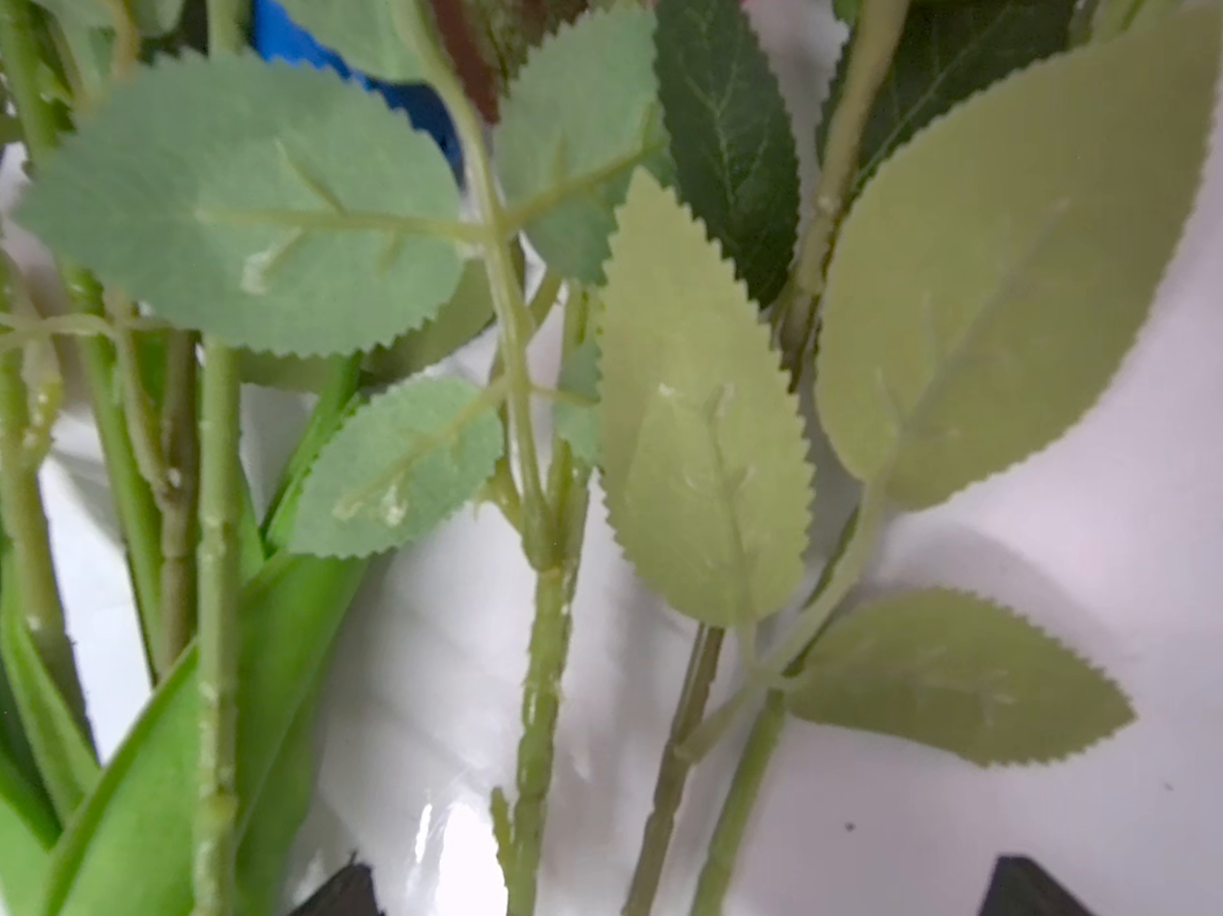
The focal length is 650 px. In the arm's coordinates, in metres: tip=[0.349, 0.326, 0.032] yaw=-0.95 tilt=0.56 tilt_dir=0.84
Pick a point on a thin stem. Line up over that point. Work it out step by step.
Thin stem: pixel (747, 779)
Spot straight below the gripper: (695, 869)
Offset right in the image ≈ 0.008 m
Offset up in the image ≈ 0.015 m
Image right, in the arm's axes = (cos(yaw), sin(yaw)) = (cos(-0.95), sin(-0.95)) = (0.582, -0.813)
Image up, in the arm's axes = (-sin(yaw), cos(yaw)) = (0.813, 0.582)
Move = offset right * image right + offset up * image up = 0.008 * (0.582, -0.813) + 0.015 * (0.813, 0.582) = (0.017, 0.002) m
Target = tip + move = (0.349, 0.326) + (0.017, 0.002) = (0.366, 0.328) m
Distance to move = sqrt(0.017^2 + 0.002^2) = 0.017 m
Lined up before the move (within 0.02 m)? 0.017 < 0.02, so yes
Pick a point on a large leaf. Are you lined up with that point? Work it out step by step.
Large leaf: pixel (239, 187)
Spot straight below the gripper: (695, 869)
Offset right in the image ≈ -0.047 m
Offset up in the image ≈ 0.086 m
Image right, in the arm's axes = (cos(yaw), sin(yaw)) = (cos(-0.95), sin(-0.95)) = (0.582, -0.813)
Image up, in the arm's axes = (-sin(yaw), cos(yaw)) = (0.813, 0.582)
Move = offset right * image right + offset up * image up = -0.047 * (0.582, -0.813) + 0.086 * (0.813, 0.582) = (0.043, 0.088) m
Target = tip + move = (0.349, 0.326) + (0.043, 0.088) = (0.392, 0.414) m
Distance to move = sqrt(0.043^2 + 0.088^2) = 0.098 m
Lined up (within 0.02 m)? 0.098 >= 0.02, so no
